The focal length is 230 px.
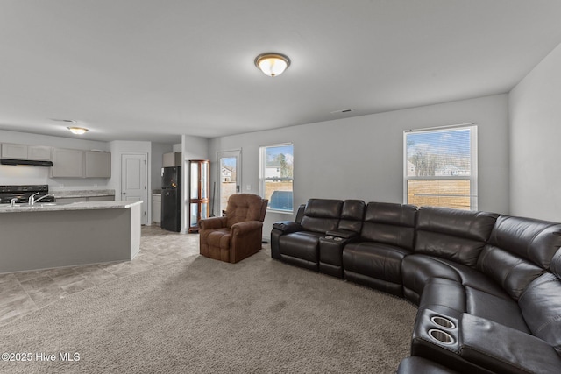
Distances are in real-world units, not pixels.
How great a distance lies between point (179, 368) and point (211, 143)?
5395 millimetres

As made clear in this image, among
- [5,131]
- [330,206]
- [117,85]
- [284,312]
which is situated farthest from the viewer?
[5,131]

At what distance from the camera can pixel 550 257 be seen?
1.61 meters

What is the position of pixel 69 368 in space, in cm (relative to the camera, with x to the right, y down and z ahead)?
(-144, 124, 160)

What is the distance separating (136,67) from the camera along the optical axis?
2.36 metres

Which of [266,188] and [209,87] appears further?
[266,188]

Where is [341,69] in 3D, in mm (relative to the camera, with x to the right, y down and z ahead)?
(637, -1229, 2438)

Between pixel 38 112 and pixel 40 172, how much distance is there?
2795mm

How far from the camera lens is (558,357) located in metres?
1.04

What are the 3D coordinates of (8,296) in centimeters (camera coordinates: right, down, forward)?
(-302, 122, 259)

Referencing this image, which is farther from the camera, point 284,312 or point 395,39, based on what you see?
point 284,312

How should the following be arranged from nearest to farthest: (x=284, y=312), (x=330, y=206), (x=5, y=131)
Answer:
(x=284, y=312) < (x=330, y=206) < (x=5, y=131)

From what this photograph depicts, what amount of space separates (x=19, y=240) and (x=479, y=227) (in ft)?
19.3

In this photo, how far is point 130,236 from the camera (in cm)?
384

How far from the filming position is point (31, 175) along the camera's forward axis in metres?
5.66

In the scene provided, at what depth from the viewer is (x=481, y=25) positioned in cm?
174

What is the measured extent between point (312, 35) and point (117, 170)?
6.83 meters

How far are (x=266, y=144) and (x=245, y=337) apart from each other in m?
4.03

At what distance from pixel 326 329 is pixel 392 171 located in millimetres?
2762

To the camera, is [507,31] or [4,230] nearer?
[507,31]

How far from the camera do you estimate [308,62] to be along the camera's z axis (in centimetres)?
230

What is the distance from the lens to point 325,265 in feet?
10.5

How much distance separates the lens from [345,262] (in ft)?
9.77
